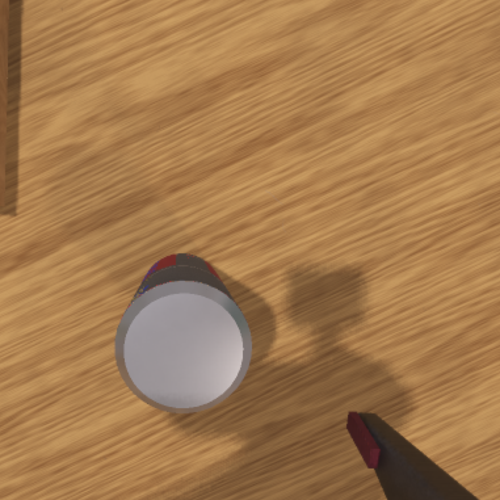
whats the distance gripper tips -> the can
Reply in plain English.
It's 2.1 in.
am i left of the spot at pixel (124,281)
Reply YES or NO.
NO
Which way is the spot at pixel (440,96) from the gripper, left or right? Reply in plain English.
Right, judging by the image.
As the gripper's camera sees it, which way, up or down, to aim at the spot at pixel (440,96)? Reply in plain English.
Up, toward the spot at pixel (440,96).
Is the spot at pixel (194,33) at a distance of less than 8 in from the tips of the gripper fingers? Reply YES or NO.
NO
